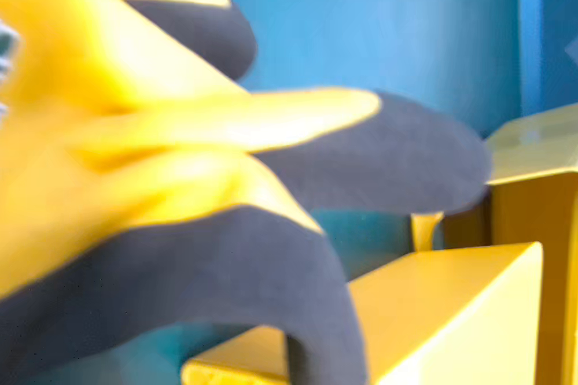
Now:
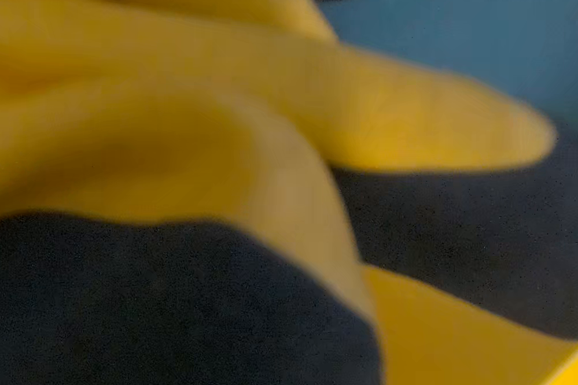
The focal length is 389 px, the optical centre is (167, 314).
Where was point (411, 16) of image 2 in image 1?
[290, 77]
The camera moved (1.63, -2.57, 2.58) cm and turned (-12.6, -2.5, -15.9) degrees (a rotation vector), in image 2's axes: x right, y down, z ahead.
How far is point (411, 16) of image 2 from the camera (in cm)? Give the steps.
In image 1: (290, 77)
Lens distortion: small, but non-square pixels can throw off triangulation
Depth by eye: about 9.8 cm
